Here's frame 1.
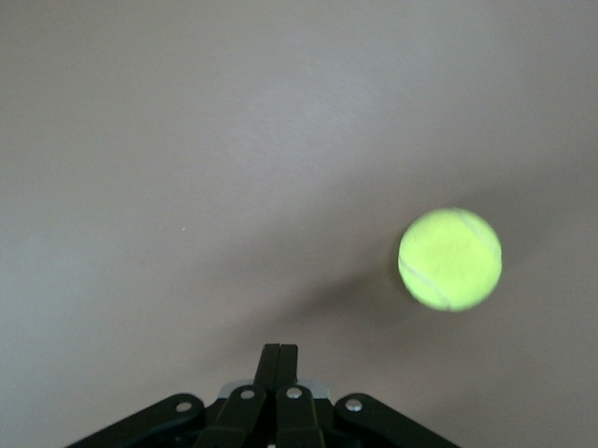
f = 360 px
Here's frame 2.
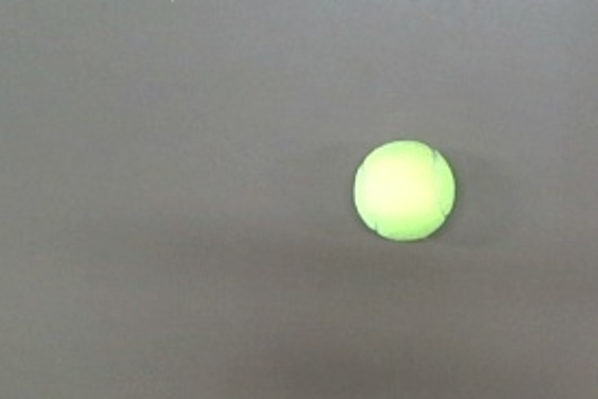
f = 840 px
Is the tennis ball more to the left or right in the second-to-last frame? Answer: Right.
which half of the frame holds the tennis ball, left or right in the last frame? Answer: Right.
